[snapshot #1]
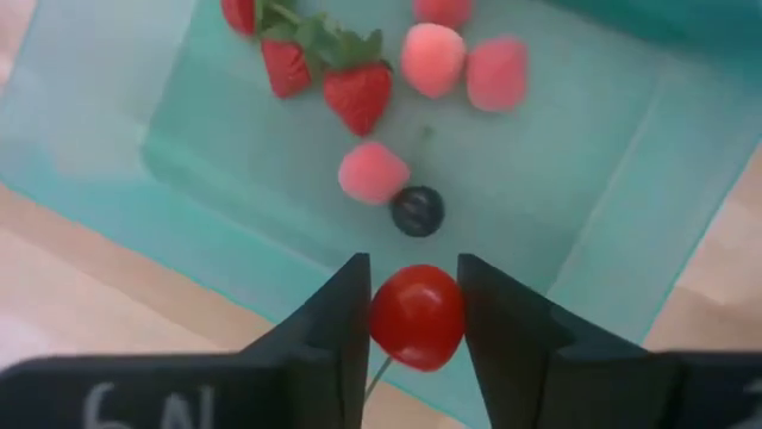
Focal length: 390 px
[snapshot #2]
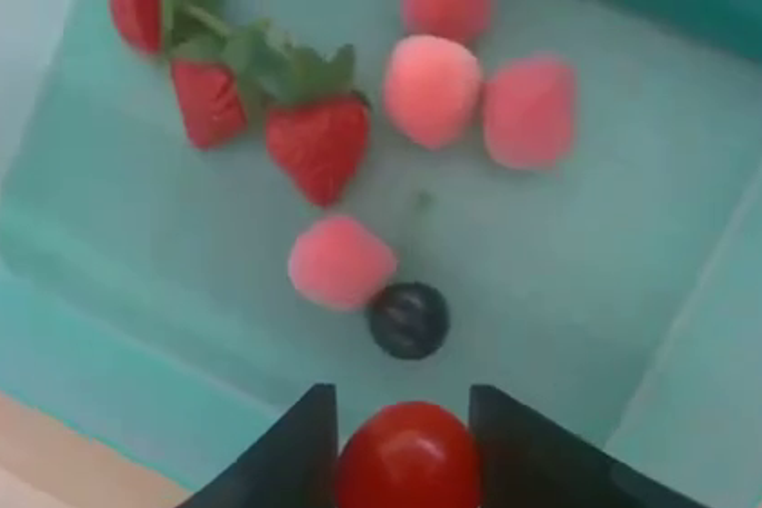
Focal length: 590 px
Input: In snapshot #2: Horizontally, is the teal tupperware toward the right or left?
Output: right
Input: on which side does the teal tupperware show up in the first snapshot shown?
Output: right
